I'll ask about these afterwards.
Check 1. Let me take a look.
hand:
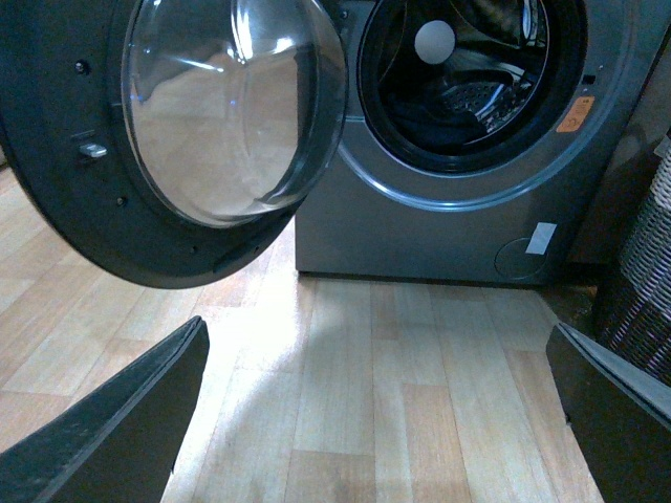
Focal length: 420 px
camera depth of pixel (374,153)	0.811m
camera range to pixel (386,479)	0.603m
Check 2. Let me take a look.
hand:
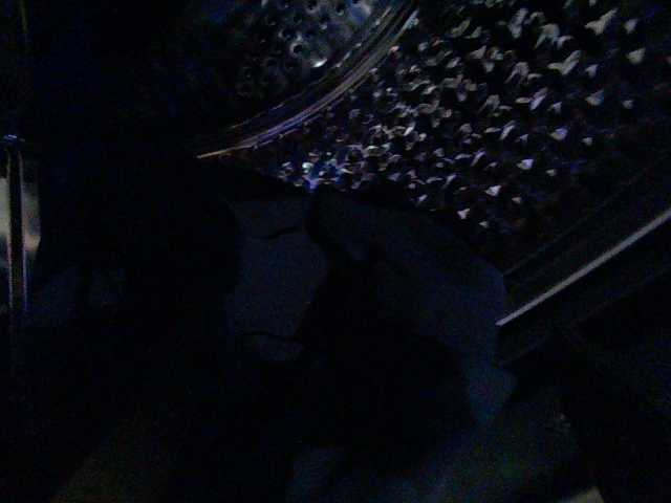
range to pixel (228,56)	0.425m
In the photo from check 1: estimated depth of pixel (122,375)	0.078m
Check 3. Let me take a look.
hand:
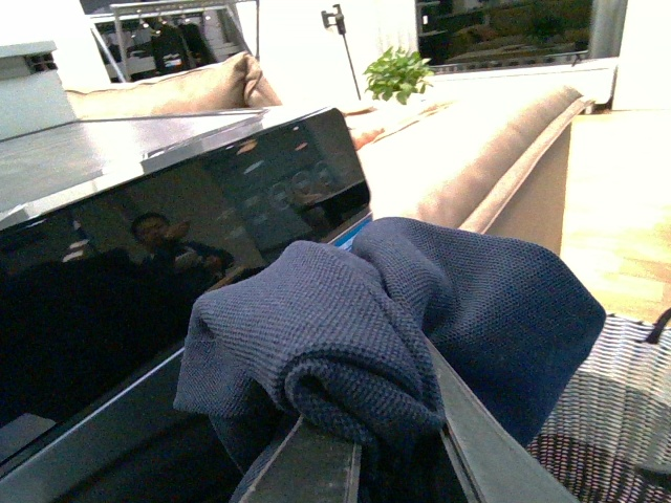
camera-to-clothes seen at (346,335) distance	0.062m
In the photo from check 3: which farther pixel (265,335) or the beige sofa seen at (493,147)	the beige sofa seen at (493,147)
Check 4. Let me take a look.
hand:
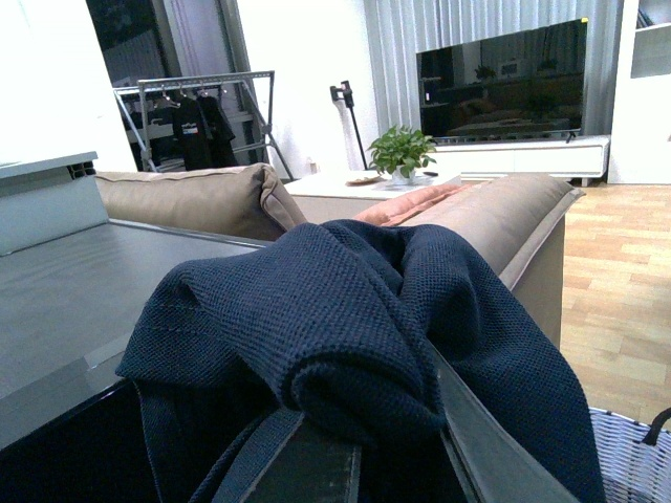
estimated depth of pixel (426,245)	0.104m
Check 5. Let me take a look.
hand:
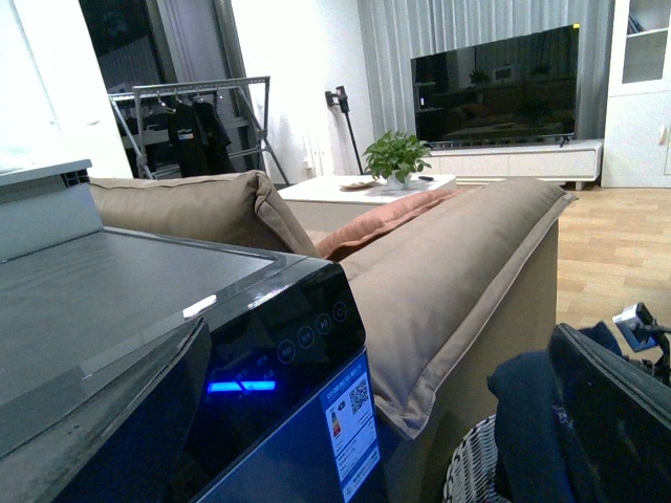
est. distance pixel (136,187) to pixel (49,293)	0.596m
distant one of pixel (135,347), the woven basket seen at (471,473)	the woven basket seen at (471,473)
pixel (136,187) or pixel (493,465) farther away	pixel (136,187)
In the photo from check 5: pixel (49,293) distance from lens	0.446m
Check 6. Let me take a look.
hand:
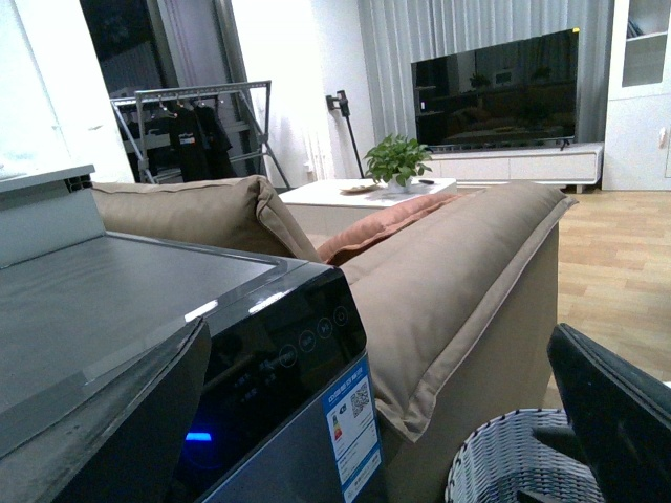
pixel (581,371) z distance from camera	0.087m
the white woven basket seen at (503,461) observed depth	0.826m
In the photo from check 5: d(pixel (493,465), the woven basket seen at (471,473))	0.098m
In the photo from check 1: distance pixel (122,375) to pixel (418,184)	0.807m
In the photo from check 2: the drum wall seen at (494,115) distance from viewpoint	0.351m
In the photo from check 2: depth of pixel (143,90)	0.399m
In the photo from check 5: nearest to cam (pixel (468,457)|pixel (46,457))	pixel (46,457)
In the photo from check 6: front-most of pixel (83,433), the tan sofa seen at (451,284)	pixel (83,433)
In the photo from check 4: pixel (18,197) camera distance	0.638m
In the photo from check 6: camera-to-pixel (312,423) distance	0.352m
